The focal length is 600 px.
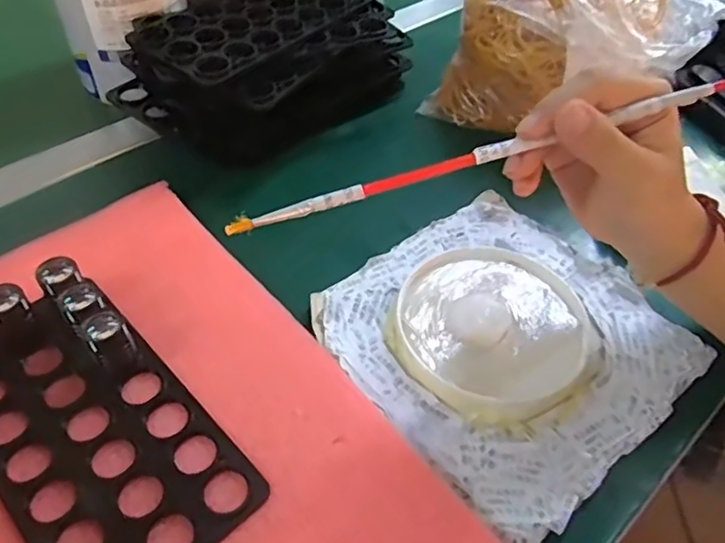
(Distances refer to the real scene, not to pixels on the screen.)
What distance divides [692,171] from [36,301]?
49.9 centimetres

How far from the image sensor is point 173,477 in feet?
1.000

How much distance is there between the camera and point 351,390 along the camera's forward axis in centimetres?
34.6

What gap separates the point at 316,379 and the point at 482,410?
98 millimetres

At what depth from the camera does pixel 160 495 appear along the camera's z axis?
299 mm

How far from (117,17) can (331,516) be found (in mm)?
415

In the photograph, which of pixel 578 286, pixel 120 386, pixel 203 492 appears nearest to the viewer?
pixel 203 492

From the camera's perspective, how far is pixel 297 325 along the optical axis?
0.373 meters

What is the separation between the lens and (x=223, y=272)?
397 mm

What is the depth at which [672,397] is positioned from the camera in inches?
14.08

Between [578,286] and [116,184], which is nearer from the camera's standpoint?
[578,286]

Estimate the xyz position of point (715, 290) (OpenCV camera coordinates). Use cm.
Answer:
(21.4, 1.1, 36.2)

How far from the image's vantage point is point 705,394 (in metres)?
0.367

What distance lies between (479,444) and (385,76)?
0.356 metres

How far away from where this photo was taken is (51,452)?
1.014 ft

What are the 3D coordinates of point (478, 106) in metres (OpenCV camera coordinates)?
(0.102, -0.145, 0.525)

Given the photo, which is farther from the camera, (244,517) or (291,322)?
(291,322)

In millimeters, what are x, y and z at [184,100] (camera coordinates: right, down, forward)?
(-132, -127, 443)

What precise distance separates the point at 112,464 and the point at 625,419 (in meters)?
0.286

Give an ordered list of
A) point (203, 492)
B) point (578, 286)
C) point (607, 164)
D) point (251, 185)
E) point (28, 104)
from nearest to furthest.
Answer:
1. point (607, 164)
2. point (203, 492)
3. point (578, 286)
4. point (251, 185)
5. point (28, 104)

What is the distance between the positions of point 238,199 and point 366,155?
0.115 m

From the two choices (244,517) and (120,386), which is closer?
(244,517)

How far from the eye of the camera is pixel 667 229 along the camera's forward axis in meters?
0.304
